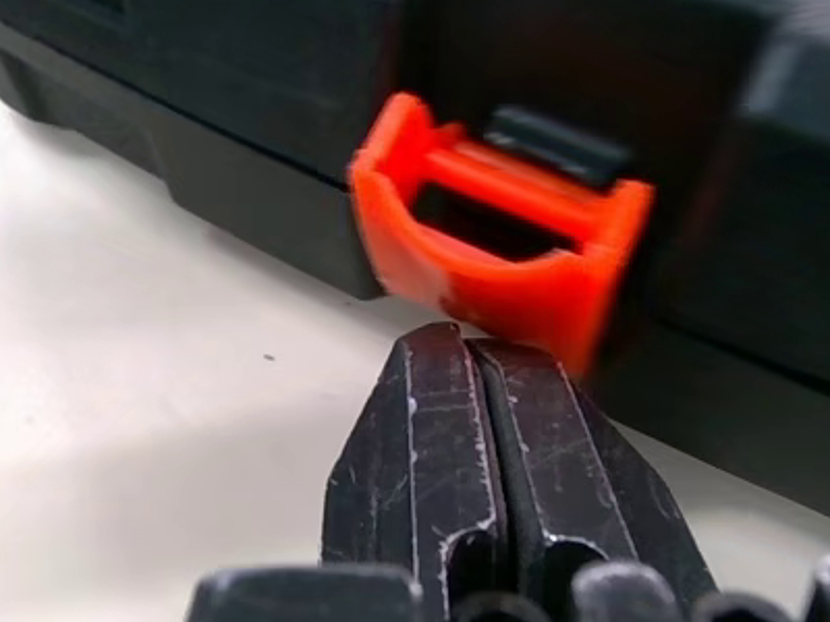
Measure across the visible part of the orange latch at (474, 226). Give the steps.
Real size ~ 2.9 cm
Endpoints: (351, 178), (616, 282)
Size in the image = sqrt((616 - 351)**2 + (282 - 178)**2) = 285 px
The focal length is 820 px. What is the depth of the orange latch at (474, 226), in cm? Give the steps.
Depth = focal length * real size / size in the image = 820 * 2.9 / 285 = 8.3 cm
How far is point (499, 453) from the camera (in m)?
0.070
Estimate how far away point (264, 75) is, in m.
0.099
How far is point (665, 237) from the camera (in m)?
0.088
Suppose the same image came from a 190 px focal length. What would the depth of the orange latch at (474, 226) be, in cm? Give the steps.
Depth = focal length * real size / size in the image = 190 * 2.9 / 285 = 1.9 cm
